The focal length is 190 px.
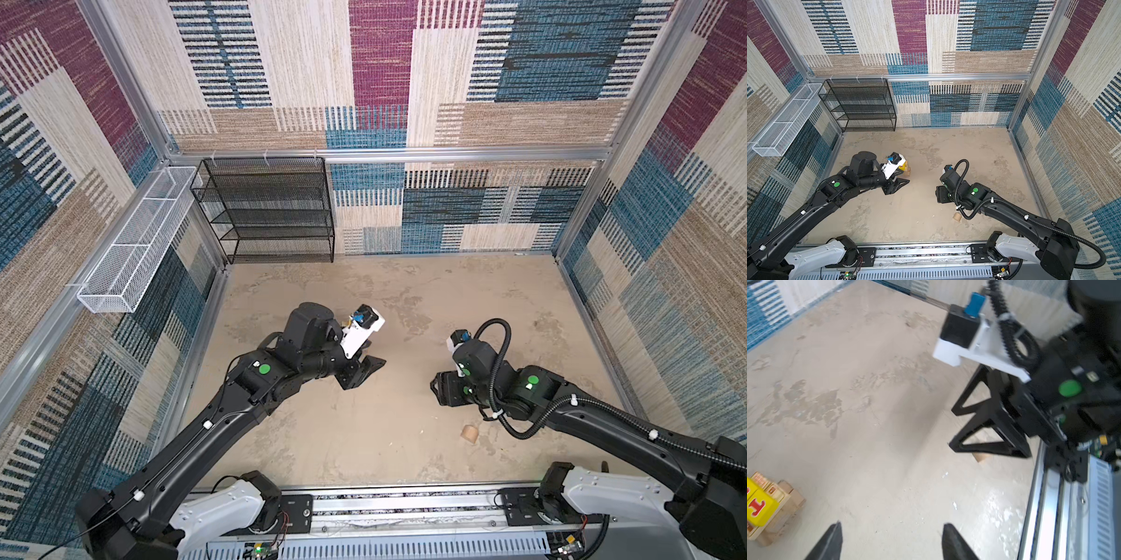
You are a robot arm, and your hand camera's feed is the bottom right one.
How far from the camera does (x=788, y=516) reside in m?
0.25

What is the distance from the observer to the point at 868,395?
1.387 ft

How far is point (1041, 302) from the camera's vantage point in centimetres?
60.3

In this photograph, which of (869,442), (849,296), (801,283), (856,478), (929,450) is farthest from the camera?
(849,296)

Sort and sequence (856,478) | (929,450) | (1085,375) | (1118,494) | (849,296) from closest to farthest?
(1085,375) → (856,478) → (929,450) → (1118,494) → (849,296)

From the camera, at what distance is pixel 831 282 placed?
1.936ft

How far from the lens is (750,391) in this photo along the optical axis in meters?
0.35

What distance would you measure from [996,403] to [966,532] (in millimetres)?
240

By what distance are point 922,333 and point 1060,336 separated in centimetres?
43.0

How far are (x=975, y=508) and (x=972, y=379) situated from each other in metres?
0.22

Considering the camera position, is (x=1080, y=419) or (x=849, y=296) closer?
(x=1080, y=419)

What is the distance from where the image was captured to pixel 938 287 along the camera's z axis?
656 millimetres

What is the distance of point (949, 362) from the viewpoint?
7.85 inches

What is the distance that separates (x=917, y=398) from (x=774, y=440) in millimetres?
312

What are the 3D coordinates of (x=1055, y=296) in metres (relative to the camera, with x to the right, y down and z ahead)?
(0.319, -0.315, 0.582)

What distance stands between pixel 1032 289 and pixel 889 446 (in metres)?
0.57

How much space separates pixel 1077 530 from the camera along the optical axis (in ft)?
1.29

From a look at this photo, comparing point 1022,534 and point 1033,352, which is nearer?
point 1033,352

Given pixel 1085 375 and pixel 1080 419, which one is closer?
pixel 1085 375

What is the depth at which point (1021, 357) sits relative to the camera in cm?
19.1

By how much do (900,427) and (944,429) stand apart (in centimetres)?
9.4

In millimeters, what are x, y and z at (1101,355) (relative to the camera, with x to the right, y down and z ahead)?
(130, -49, 184)

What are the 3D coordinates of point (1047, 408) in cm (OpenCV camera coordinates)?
(10.4, -1.2, 21.0)
